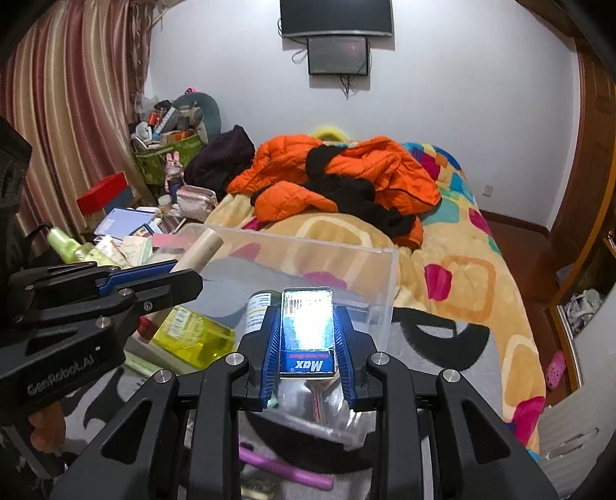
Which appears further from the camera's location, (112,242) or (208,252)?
(112,242)

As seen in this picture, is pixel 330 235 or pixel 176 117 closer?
pixel 330 235

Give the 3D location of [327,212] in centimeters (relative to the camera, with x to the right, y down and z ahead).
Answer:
(5.5, -9.9, 54.0)

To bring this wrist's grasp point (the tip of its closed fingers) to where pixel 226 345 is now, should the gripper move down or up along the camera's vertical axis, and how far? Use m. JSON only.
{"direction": "down", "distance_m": 0.045}

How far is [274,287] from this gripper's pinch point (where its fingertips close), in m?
0.159

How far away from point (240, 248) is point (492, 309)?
486mm

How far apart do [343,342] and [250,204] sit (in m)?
0.719

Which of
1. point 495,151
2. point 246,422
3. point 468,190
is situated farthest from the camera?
point 495,151

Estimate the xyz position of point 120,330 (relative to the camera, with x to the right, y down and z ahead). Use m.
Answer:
(-0.069, 0.029, 0.067)

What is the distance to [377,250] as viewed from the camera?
20.7cm

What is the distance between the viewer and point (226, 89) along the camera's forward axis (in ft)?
4.773

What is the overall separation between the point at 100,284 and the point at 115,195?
45.66 inches

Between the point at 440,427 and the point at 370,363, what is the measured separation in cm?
3.5

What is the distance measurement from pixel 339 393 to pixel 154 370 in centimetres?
18.0

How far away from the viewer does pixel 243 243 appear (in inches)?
10.36

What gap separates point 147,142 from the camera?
1.442 metres

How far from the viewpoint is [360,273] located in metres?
0.228

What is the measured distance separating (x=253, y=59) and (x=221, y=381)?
1.935m

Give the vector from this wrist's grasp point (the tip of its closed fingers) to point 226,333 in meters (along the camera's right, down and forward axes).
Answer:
(-0.070, 0.034, 0.070)

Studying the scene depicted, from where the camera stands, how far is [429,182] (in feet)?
2.246

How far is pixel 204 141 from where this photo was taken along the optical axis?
5.172 ft

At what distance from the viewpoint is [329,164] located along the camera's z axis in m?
0.651

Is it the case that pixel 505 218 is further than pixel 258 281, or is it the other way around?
pixel 505 218

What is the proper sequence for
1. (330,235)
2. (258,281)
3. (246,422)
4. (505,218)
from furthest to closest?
(505,218)
(330,235)
(258,281)
(246,422)

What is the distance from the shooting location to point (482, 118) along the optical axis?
1120 millimetres

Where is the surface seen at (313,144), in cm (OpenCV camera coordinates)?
(3.5, -36.1, 71.4)

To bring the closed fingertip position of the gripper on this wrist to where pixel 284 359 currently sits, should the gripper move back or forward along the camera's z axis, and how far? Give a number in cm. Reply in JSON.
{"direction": "back", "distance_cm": 2.4}
